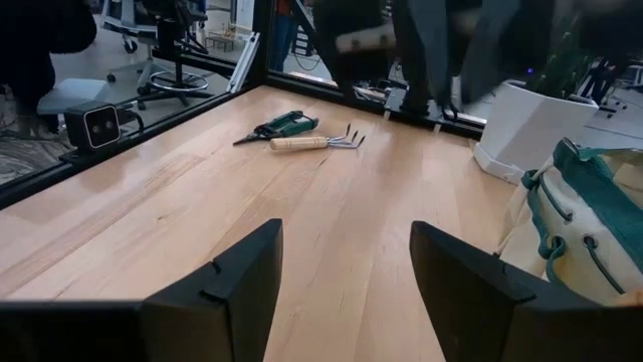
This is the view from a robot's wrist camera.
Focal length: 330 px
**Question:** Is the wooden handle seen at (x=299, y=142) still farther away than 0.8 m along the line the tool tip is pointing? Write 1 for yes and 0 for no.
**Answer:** 0

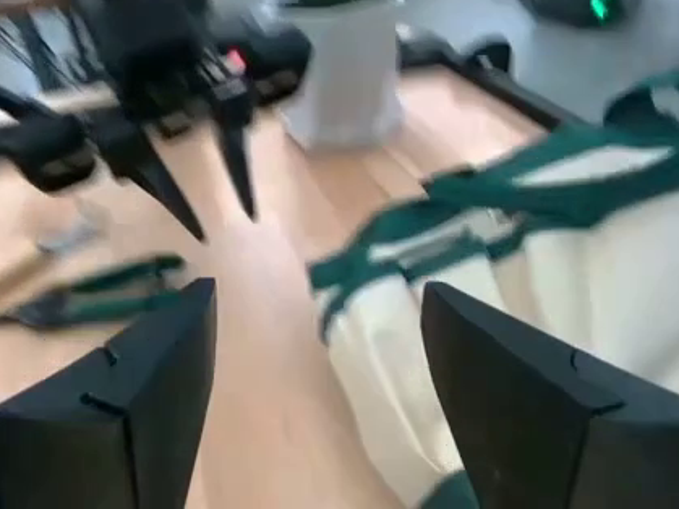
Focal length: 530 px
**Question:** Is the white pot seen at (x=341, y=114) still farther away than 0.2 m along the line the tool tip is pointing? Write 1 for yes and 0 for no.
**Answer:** 1

